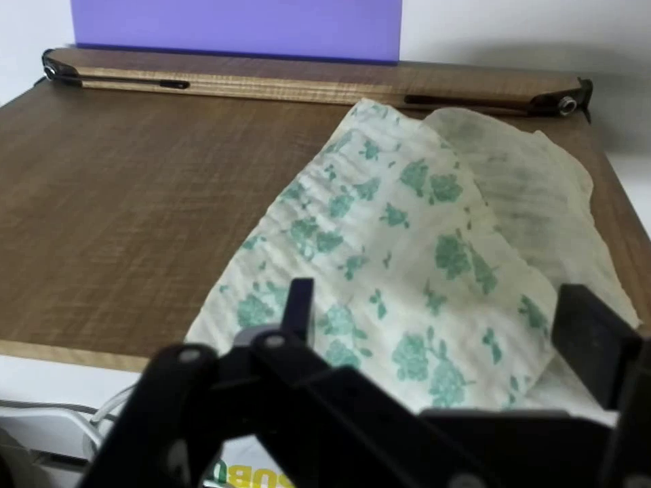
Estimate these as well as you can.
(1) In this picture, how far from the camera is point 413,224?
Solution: Looks like 7.1 inches.
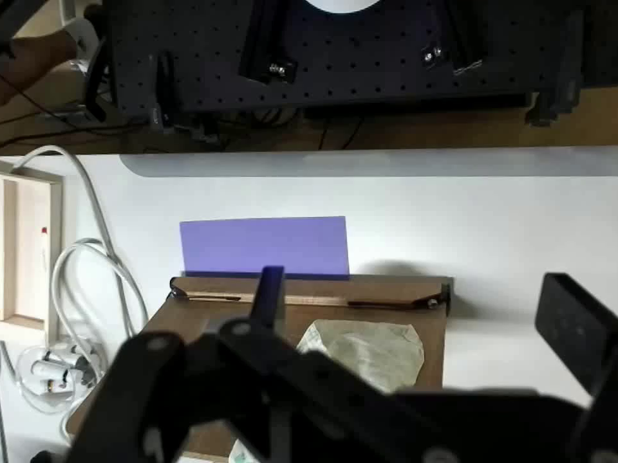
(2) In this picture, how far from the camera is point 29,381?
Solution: Looks like 33.3 inches.
